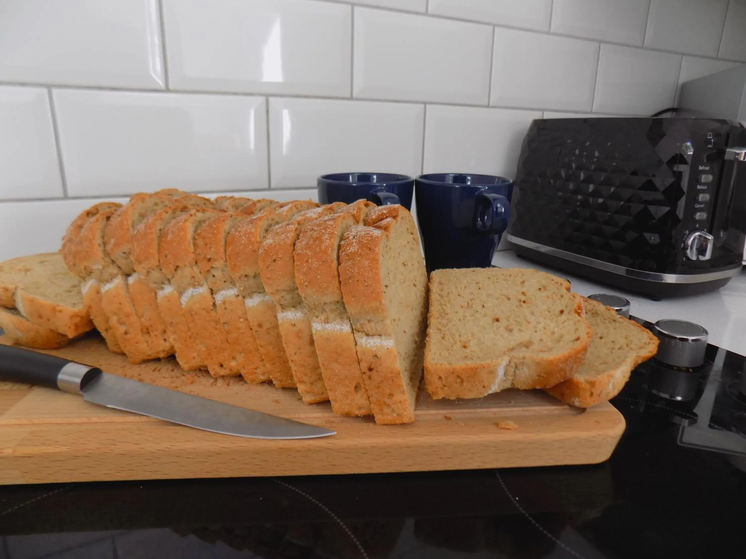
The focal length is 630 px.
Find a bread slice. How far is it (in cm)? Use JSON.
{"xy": [387, 308], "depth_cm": 36.5}
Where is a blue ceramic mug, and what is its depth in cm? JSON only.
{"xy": [462, 218], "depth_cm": 50.7}
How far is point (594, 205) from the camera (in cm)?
59.3
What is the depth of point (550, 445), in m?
0.359
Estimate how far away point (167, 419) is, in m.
0.357
